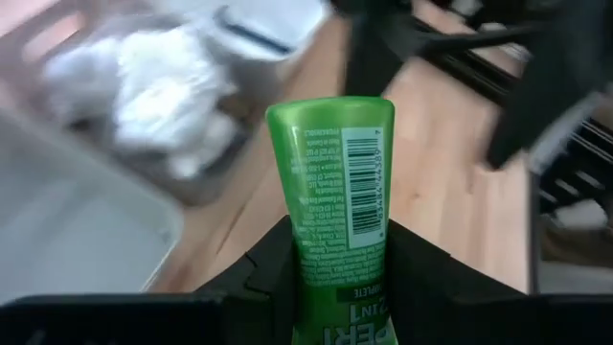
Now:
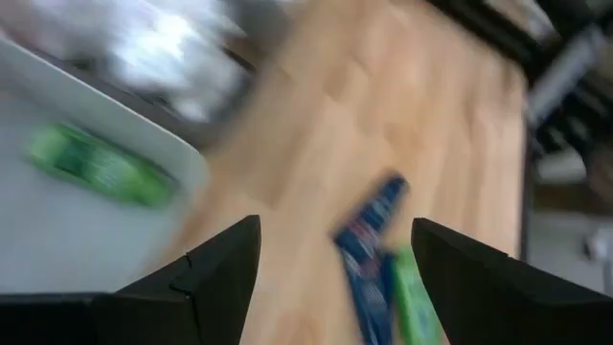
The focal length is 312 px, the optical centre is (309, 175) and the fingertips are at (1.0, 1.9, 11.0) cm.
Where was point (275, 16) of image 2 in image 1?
[266, 80]
